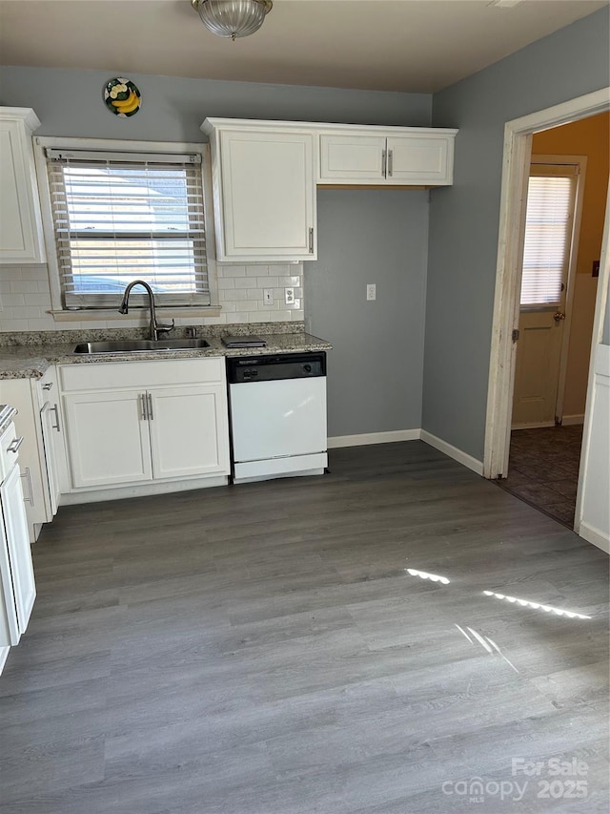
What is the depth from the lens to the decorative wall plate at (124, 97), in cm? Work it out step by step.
Opposite edges: (122, 77), (122, 118)
Actual span parallel to the image plane ≈ 24.9 cm
Apparent span = 118 − 77 = 41 px
Focal length ≈ 590 px
Depth = focal length × actual span ÷ apparent span = 590 × 24.9 ÷ 41 = 358.3 cm
